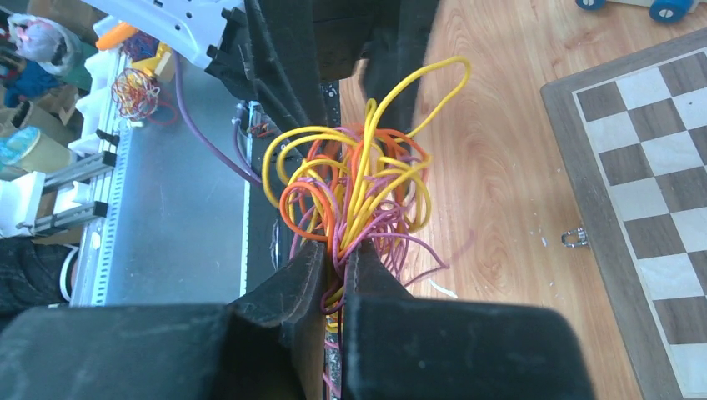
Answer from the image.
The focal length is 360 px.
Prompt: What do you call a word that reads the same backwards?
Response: A palindrome

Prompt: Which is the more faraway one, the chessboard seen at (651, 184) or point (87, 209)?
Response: point (87, 209)

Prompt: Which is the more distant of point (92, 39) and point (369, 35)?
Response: point (92, 39)

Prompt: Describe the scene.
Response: A dark gripper holds a tangled bundle of yellow, orange and purple strands above a wood-grain surface. A checkered board with a metal clasp lies to the right, and part of a wheeled object with blue wheels shows at the top. On the left are a grey surface and a cluttered area with assorted items.

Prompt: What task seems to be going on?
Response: Picking up or handling tangled strands

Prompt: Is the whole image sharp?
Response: No, the dark shape near the top and the nearest gripper parts look blurry.

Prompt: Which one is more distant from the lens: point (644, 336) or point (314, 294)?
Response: point (644, 336)

